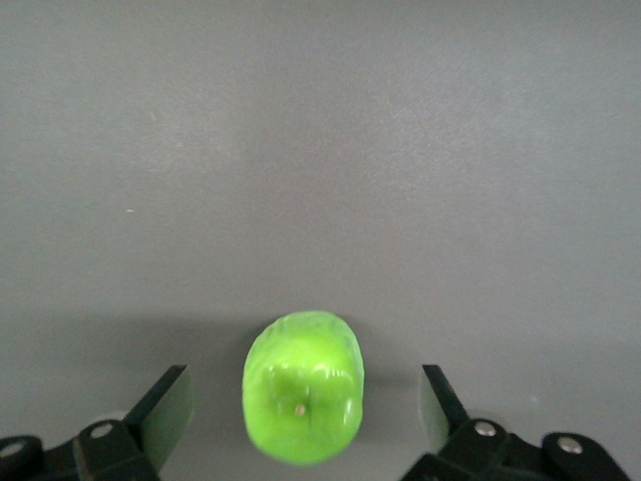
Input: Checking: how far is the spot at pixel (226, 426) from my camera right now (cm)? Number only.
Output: 25.4
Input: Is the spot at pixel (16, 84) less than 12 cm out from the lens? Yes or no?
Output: no
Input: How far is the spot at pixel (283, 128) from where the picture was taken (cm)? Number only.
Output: 25.1
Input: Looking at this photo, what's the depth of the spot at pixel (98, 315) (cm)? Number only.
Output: 25.5
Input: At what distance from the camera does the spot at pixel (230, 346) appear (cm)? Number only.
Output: 25.3
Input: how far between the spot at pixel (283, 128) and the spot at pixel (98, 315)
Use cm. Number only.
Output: 17.3
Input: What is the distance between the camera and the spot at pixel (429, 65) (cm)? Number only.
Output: 24.8
